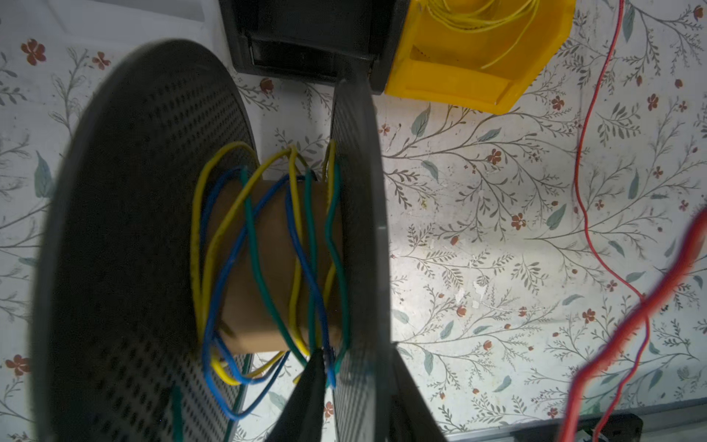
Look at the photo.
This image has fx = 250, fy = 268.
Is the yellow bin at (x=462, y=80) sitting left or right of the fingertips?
Right!
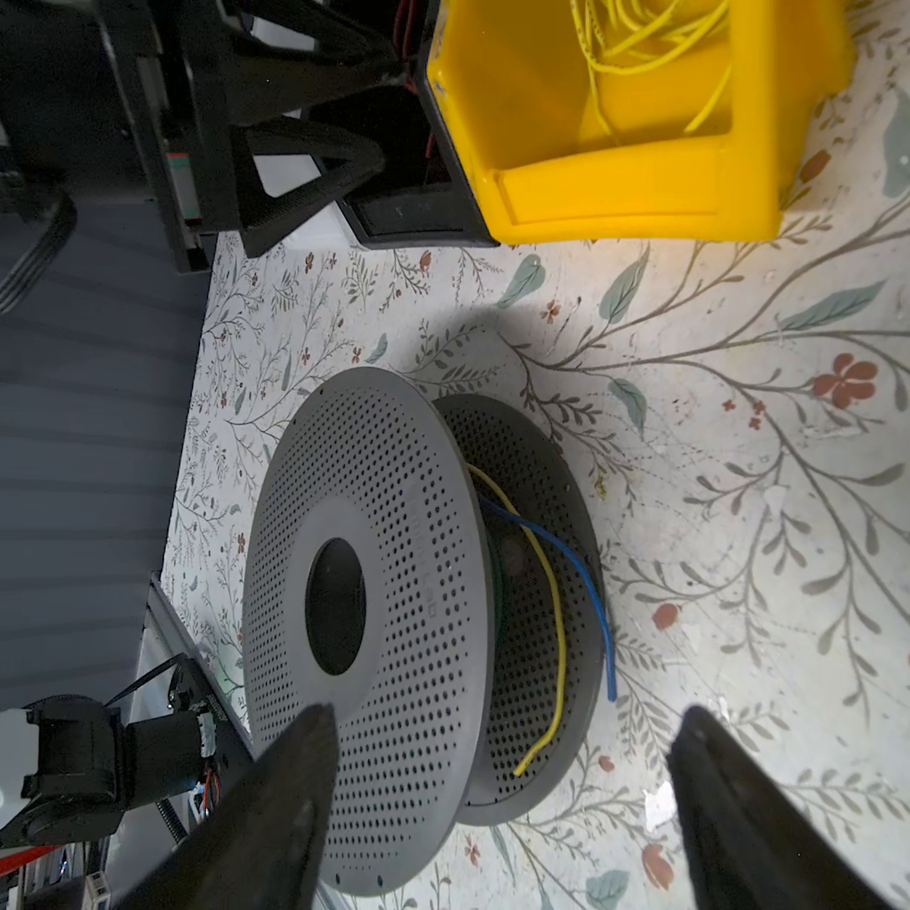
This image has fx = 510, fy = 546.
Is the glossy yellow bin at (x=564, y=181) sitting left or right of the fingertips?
Right!
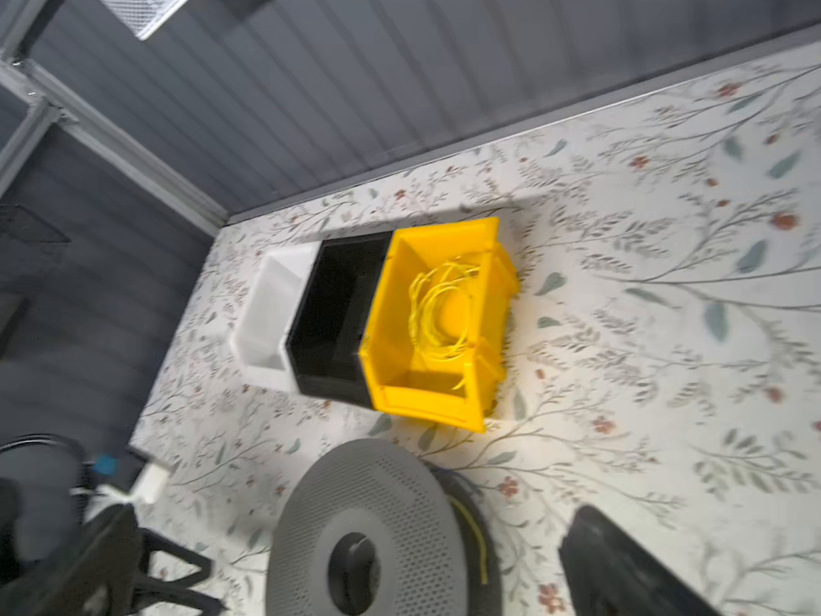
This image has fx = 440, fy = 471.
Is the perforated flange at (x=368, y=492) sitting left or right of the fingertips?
Right!
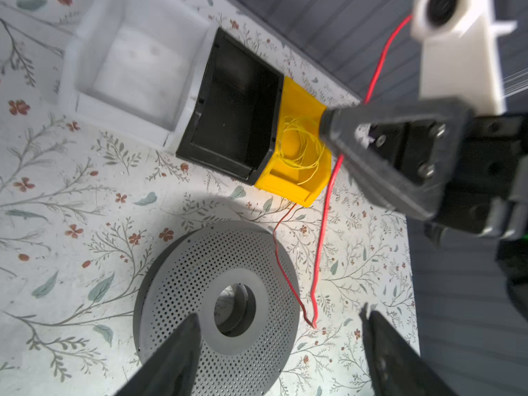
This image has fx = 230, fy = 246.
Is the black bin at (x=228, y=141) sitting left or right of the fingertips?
Left!
